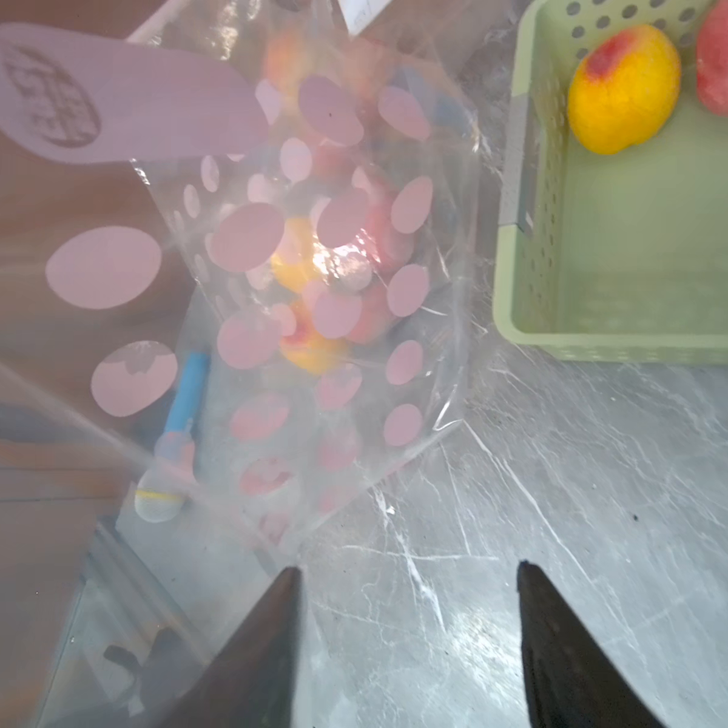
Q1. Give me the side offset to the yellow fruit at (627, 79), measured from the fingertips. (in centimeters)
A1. 12.4 cm right

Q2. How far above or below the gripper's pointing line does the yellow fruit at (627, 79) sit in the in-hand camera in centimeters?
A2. 11.6 cm up

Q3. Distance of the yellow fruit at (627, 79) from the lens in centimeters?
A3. 23.8 cm

